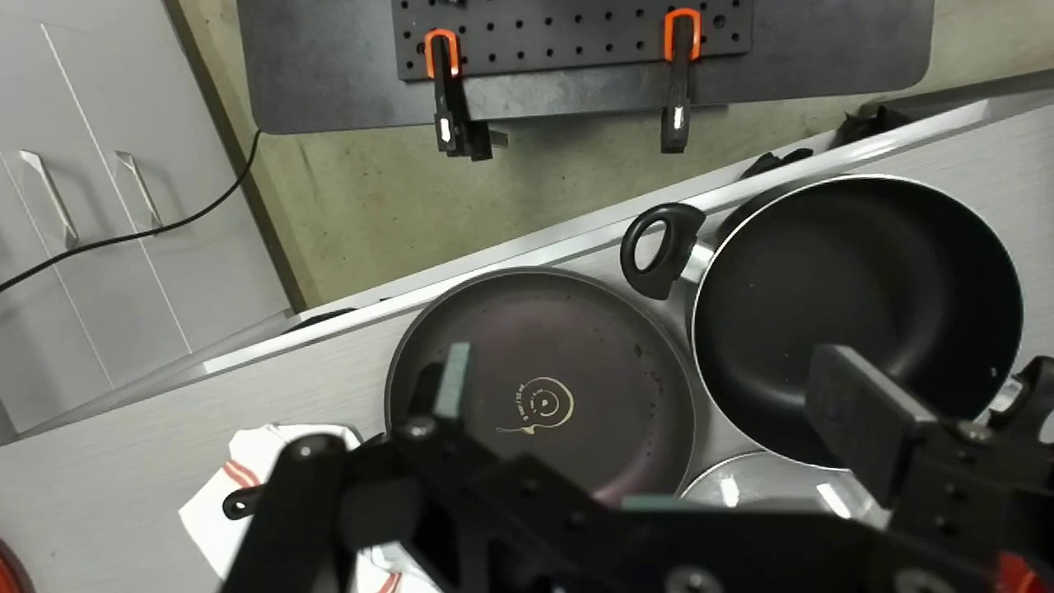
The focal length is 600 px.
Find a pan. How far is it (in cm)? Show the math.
Location: (594, 329)
Endpoints: (406, 329), (695, 419)
Span in pixels = √((695 − 406)² + (419 − 329)²) = 303 px
Real span ≈ 29.5 cm
Distance = focal length × real span ÷ span in pixels = 600 × 29.5 ÷ 303 = 58.4 cm
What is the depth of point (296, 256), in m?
1.693
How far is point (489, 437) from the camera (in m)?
0.675
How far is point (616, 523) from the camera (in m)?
0.086
